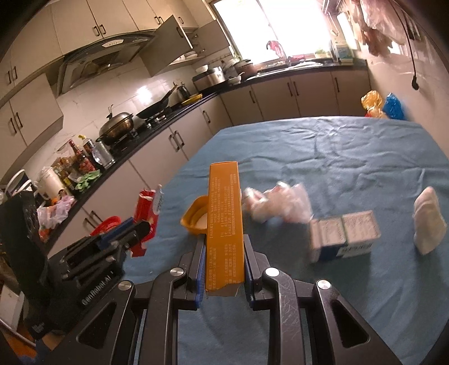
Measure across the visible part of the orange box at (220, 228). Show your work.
Physical size: about 2.2 cm
Edge pixels: (207, 228), (242, 228)
Apparent size = 242 - 207 = 35 px
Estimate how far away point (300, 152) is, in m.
0.31
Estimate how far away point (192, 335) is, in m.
0.14
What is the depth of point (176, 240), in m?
0.27
